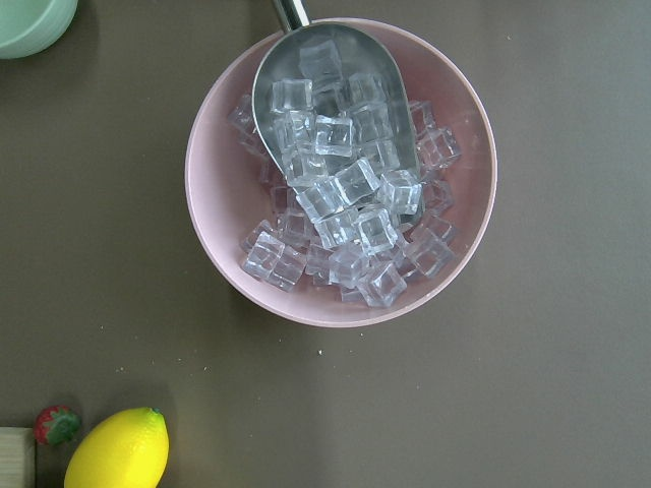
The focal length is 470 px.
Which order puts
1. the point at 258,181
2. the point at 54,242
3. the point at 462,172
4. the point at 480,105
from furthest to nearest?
1. the point at 54,242
2. the point at 258,181
3. the point at 462,172
4. the point at 480,105

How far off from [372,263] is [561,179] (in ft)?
0.625

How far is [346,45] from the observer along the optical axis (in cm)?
30.2

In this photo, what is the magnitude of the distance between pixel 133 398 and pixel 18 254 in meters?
0.164

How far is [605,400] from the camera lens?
0.377 metres

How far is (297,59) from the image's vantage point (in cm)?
30.7

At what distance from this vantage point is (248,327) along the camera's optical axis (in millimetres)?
400

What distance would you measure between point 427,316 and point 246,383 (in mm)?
162

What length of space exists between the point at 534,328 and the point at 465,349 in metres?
0.058

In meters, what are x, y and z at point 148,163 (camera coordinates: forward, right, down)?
(0.414, -0.157, -0.070)

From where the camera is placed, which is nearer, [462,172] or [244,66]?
[244,66]

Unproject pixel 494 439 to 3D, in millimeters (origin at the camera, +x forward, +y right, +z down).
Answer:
(381, 136, 160)

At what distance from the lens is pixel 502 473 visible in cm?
38.0

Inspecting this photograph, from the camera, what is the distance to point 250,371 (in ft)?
1.305

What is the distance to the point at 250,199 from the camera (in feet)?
1.231

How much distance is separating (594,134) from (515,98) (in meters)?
0.071

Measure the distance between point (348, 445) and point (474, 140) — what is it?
0.856 feet

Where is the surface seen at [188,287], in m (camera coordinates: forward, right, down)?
(0.405, -0.119, 0.039)

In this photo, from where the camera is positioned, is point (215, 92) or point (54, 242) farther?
point (54, 242)

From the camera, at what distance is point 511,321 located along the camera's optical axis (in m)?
0.385

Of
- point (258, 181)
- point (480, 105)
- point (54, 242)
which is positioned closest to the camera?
point (480, 105)

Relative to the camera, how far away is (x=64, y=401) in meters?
0.408

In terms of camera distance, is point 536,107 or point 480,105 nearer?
point 480,105
